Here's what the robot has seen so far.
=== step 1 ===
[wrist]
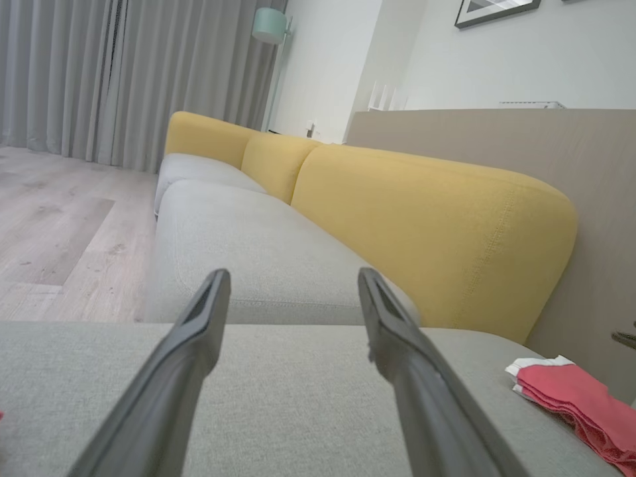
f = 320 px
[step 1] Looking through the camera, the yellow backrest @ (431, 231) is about 32.7 in away.
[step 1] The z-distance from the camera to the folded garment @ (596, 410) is 14.1 in.
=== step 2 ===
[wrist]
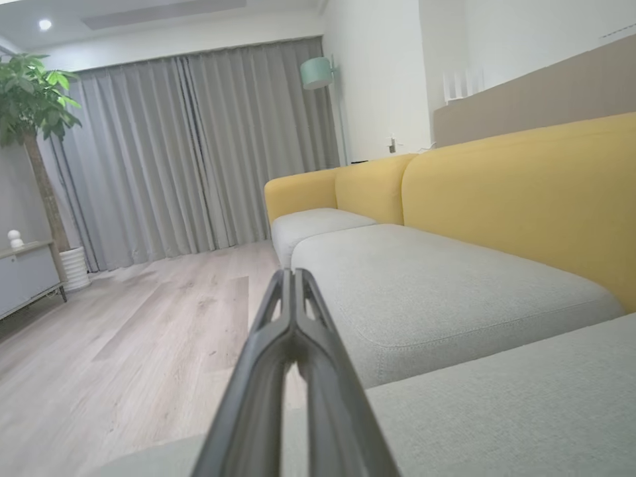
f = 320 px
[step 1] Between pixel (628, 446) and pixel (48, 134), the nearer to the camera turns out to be pixel (628, 446).
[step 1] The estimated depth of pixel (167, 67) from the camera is 117.7 in.
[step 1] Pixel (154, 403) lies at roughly 2.3 in from the camera.
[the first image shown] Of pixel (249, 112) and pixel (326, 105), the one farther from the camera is pixel (249, 112).
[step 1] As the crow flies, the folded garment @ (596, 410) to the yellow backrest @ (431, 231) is 20.3 in.
